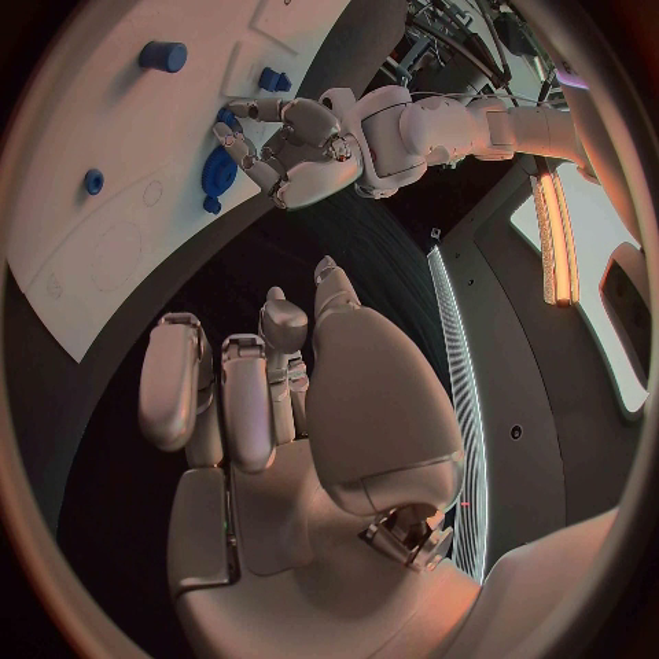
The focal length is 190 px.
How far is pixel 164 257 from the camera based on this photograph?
0.603ft

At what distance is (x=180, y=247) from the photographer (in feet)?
0.703

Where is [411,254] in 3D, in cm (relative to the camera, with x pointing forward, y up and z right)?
(227.5, 80.2, 117.3)

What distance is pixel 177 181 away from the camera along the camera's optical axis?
139 mm

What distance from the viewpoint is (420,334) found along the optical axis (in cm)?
154.6

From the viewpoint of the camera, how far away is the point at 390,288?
1.441 m

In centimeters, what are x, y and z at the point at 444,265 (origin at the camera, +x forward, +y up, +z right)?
(246.5, 78.2, 185.7)

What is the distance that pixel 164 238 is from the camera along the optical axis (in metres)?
0.166

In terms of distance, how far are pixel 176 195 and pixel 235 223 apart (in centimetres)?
21.5

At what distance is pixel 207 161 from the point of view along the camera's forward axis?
162 millimetres

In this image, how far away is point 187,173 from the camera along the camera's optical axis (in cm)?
14.6

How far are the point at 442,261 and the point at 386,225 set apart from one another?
4.055 ft

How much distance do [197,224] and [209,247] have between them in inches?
3.62

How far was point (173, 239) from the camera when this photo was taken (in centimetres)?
18.5

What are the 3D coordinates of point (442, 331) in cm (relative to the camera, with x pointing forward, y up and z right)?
(206.4, -3.2, 149.4)

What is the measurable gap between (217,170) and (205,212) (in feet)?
0.218
